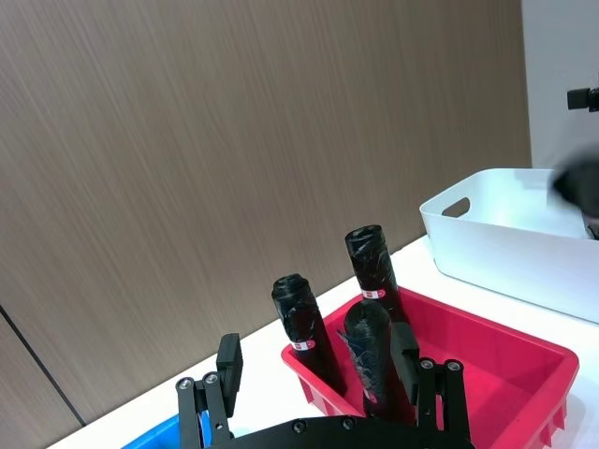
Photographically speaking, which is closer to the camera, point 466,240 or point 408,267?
point 466,240

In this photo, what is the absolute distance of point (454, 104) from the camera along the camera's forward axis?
0.716 meters

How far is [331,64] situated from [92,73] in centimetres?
34.2

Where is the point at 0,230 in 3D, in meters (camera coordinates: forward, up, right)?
(0.435, -0.013, -0.358)

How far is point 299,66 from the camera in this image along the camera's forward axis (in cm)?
56.4

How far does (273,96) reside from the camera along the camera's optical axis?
55.5 cm

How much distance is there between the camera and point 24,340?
0.467 metres

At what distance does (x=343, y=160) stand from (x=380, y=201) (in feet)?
0.375

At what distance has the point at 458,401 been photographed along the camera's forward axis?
0.475 ft

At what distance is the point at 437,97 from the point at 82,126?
59.3cm

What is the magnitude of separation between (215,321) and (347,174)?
1.070 feet

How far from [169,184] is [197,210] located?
2.09 inches

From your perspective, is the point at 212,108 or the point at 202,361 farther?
the point at 202,361

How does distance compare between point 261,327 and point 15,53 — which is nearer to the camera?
point 15,53

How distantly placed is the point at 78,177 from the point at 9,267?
135 mm

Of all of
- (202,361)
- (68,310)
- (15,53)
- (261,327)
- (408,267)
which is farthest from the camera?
(408,267)

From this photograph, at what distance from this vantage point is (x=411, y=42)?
64.4 centimetres

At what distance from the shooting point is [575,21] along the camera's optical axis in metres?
0.685

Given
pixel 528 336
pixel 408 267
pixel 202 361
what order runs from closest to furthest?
1. pixel 528 336
2. pixel 202 361
3. pixel 408 267

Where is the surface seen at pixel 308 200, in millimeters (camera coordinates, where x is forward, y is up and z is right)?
(614, 31, 13)

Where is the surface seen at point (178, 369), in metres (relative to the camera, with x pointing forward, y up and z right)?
(0.565, -0.232, -0.189)

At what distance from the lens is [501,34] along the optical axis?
0.736 m

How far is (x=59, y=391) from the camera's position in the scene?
49.5 centimetres
